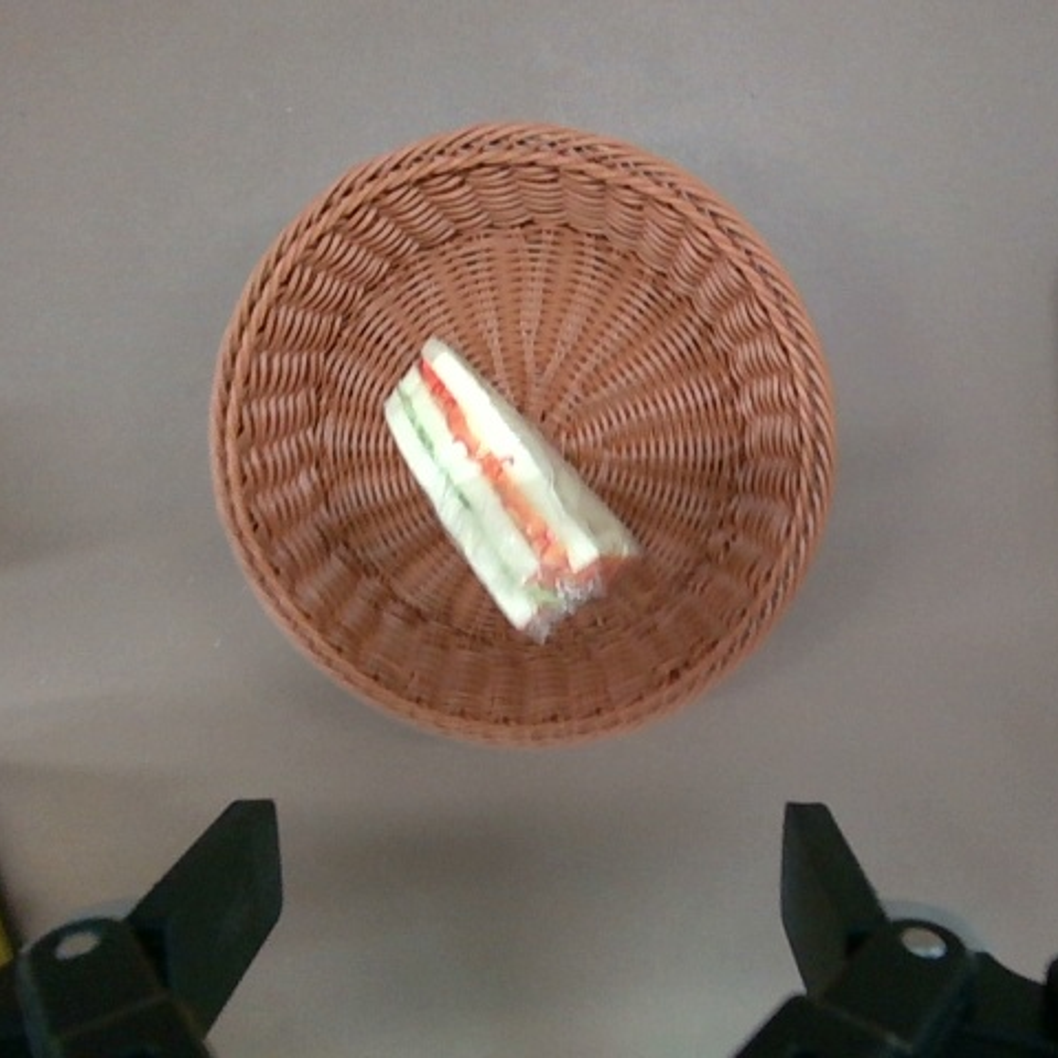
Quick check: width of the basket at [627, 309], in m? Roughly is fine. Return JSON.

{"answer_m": 0.29}

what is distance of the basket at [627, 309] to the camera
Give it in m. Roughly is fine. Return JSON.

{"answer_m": 0.42}

